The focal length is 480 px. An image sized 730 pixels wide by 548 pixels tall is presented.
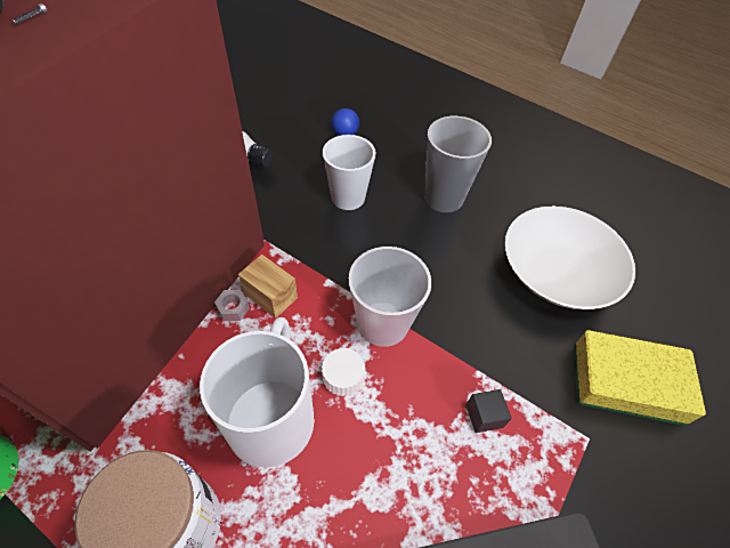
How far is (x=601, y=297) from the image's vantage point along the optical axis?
578mm

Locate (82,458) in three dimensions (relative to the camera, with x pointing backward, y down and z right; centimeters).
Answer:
(-46.4, 17.7, -27.1)

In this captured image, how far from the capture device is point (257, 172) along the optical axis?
697mm

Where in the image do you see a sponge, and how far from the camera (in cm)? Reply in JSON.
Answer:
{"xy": [638, 378], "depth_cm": 50.0}

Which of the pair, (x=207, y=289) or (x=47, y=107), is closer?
(x=47, y=107)

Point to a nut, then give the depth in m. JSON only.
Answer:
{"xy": [230, 298], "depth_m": 0.564}

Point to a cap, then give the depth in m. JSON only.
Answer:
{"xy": [343, 371], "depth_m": 0.503}

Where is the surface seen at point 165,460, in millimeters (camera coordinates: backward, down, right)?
(-368, 142, -152)

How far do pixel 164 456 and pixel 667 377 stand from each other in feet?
1.60

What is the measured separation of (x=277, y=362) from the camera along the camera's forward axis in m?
0.47

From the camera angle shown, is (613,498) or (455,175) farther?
(455,175)

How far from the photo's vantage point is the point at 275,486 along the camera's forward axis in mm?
457

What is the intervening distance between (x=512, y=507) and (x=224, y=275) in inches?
15.23

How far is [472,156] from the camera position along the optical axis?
576 mm

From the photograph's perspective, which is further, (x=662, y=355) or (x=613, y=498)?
(x=662, y=355)

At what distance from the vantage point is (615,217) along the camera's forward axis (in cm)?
67.9

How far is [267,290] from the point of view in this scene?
0.53 m

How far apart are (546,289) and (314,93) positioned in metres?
0.50

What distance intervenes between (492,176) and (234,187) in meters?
0.39

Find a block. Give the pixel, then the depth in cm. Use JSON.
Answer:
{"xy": [488, 411], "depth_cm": 47.7}

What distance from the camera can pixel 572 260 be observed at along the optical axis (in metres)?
0.63
